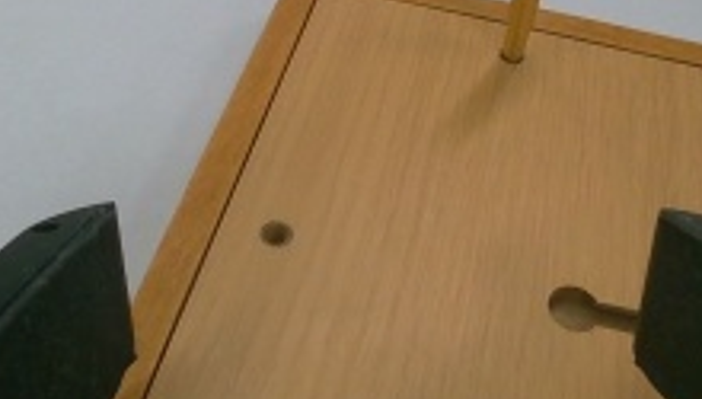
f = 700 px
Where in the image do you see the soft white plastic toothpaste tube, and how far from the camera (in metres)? This photo doesn't show any soft white plastic toothpaste tube.
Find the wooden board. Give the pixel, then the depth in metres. (461, 362), 0.120 metres
